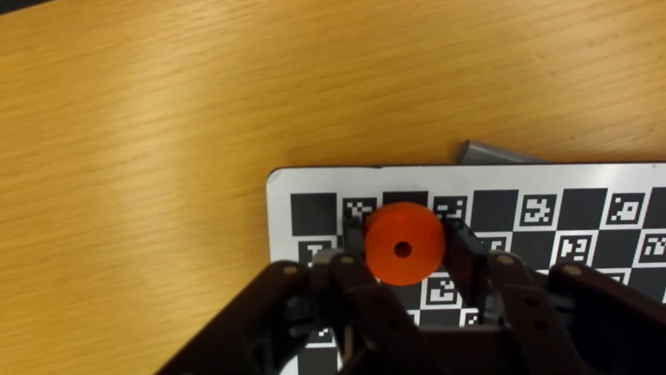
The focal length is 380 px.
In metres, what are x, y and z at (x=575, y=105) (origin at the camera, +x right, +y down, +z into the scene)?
(0.113, -0.039, 0.179)

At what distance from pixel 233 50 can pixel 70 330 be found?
166 mm

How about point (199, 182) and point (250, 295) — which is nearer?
point (250, 295)

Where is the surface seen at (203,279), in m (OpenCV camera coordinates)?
(-0.067, 0.046, 0.194)

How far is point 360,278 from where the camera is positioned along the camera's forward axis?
4.49 inches

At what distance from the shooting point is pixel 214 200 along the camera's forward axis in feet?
0.60

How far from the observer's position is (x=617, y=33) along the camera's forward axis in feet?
0.56

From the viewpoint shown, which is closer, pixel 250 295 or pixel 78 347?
pixel 250 295

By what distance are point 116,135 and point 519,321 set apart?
0.580ft

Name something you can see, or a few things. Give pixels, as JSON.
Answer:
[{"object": "orange ring", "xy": [406, 245]}]

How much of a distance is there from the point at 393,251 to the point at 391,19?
102 mm

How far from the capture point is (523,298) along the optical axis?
0.322 ft

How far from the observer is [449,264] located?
16.0 centimetres

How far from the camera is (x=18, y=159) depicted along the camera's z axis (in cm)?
17.7

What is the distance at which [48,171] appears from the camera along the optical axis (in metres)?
0.18

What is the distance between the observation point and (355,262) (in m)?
0.12

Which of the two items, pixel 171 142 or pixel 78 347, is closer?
pixel 171 142

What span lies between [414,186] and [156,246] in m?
0.13
